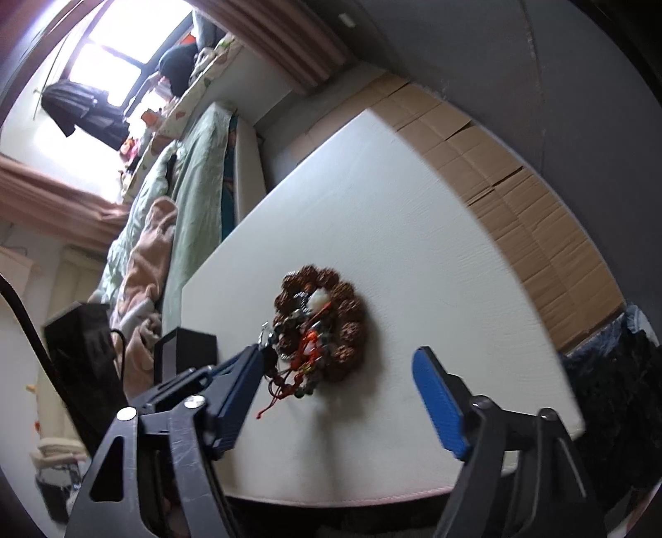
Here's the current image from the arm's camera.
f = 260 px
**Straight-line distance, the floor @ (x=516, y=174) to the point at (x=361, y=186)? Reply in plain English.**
About 60.7 centimeters apart.

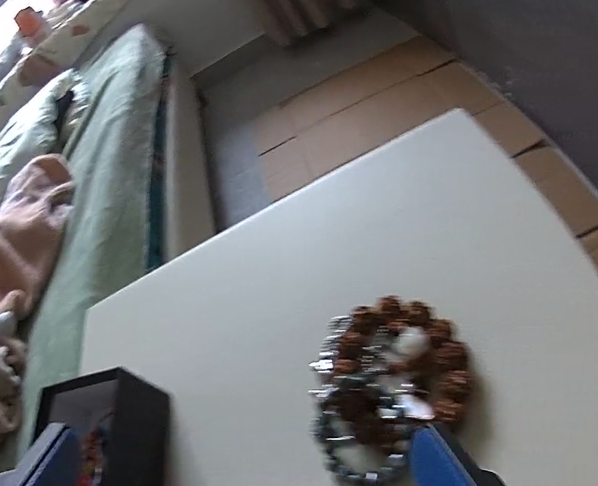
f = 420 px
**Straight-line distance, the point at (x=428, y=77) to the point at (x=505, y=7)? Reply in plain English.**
About 45.7 centimeters apart.

